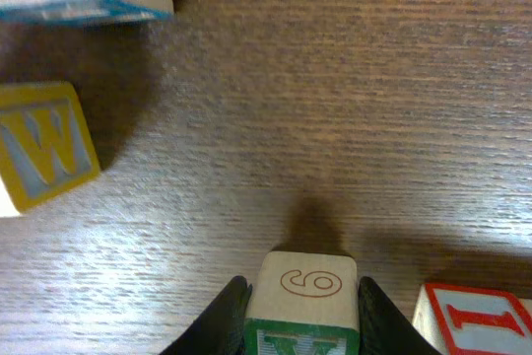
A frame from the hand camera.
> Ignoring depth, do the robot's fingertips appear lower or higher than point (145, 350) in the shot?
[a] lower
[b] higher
b
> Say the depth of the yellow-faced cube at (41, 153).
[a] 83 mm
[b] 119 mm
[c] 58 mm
a
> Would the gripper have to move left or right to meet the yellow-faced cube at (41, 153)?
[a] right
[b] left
b
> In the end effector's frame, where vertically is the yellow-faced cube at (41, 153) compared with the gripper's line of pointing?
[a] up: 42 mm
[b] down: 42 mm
a
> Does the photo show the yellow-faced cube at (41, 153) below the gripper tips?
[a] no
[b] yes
a
